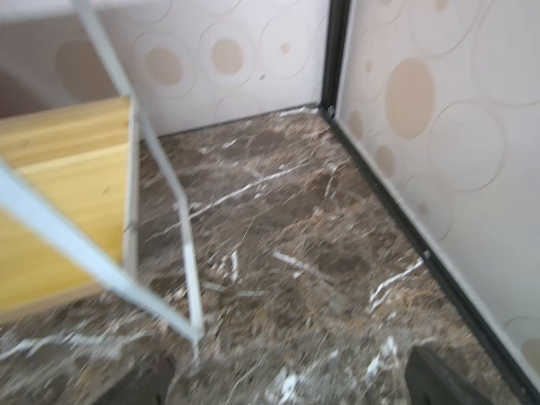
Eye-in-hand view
Compute the distance along the gripper's forward axis from the finger tips to the shelves near (x=52, y=169). [centimetres] Answer: 12.3 cm
Is the shelves near (x=52, y=169) positioned to the left or right of the gripper in this frame? Answer: Left
Vertically, in the tool's frame, how far is it from the tool tip's line to the shelves near (x=52, y=169) in centimetres? Answer: Up 3.5 cm
